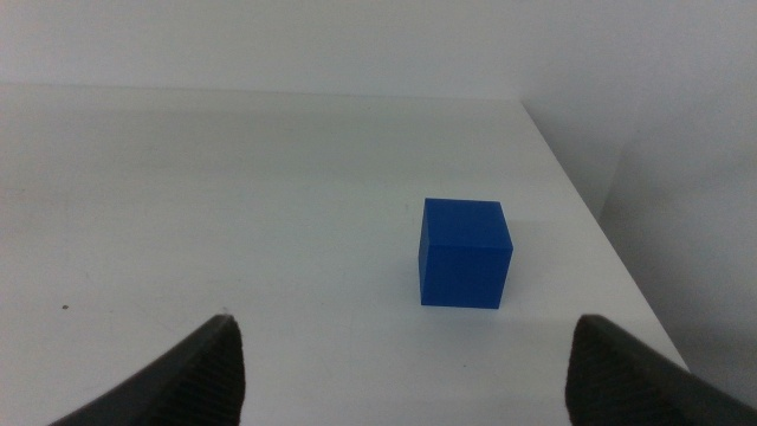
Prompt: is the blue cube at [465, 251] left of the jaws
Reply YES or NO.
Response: NO

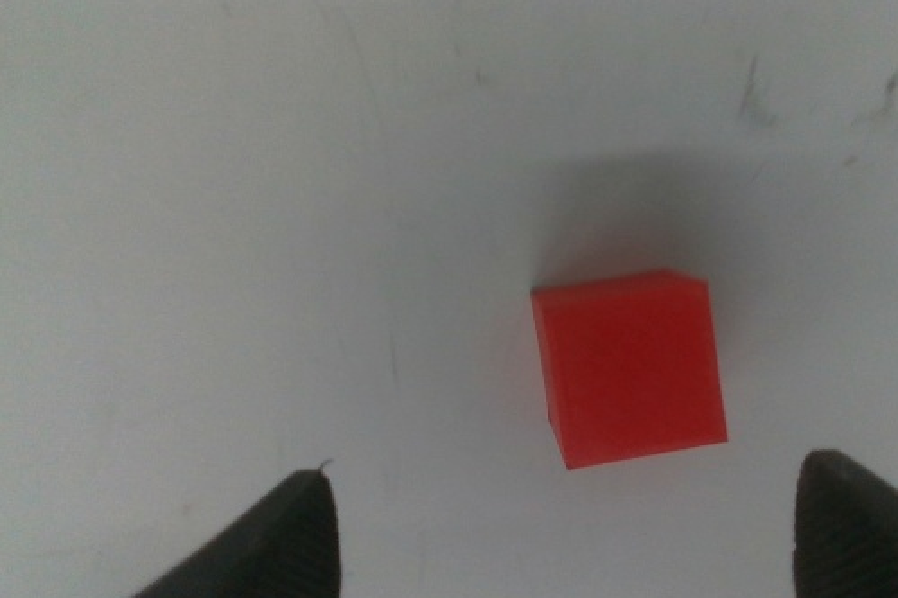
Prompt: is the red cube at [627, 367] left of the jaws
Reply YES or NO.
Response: NO

